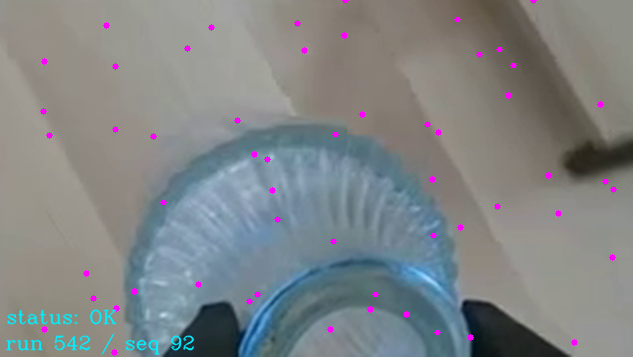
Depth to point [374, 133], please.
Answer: That's 12.8 inches.
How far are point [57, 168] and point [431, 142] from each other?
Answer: Somewhere around 6.2 inches.
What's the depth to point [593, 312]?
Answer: That's 12.6 inches.
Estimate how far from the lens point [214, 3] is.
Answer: The camera is 13.0 inches from point [214, 3].
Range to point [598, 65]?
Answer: It's 11.3 inches away.
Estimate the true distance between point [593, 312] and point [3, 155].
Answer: I get 10.0 inches.
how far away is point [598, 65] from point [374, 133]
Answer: They're about 3.5 inches apart.
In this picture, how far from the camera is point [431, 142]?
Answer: Close to 12.8 inches.
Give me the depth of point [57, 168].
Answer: Approximately 12.5 inches.
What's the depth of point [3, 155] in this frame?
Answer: 12.5 inches, roughly.
